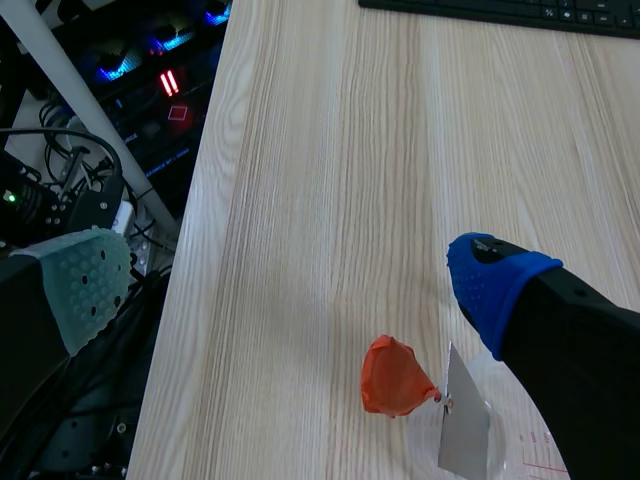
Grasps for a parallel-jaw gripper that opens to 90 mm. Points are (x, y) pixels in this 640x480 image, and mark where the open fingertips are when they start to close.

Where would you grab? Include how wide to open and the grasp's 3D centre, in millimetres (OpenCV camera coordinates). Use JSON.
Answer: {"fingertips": [[357, 425], [414, 341]], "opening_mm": 53, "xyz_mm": [32, 75, 204]}

